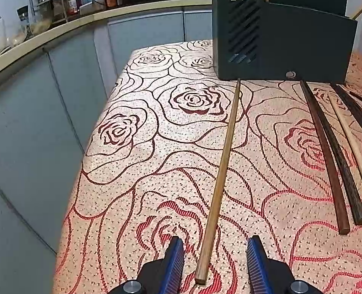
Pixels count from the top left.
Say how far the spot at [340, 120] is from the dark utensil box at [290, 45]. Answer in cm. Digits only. 13.0
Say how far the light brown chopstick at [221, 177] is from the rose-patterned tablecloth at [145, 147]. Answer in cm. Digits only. 7.5
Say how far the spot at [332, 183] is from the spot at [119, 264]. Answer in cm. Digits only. 15.6
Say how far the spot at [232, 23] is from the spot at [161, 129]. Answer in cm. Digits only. 16.7
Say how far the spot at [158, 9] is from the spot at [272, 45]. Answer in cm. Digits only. 91.0
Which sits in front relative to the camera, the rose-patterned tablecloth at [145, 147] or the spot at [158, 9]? rose-patterned tablecloth at [145, 147]
